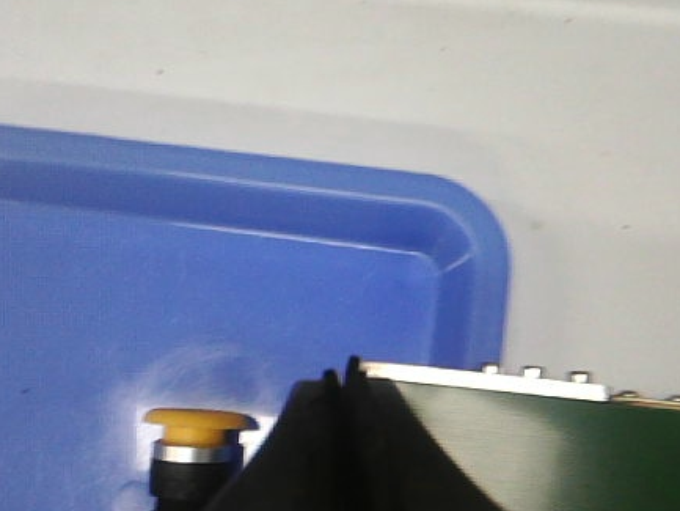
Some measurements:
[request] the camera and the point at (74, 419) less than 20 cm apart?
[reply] No
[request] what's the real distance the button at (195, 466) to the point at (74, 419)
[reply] ~6.7 cm
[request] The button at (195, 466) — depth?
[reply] ~27.1 cm
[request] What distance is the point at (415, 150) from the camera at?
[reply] ~33.0 cm
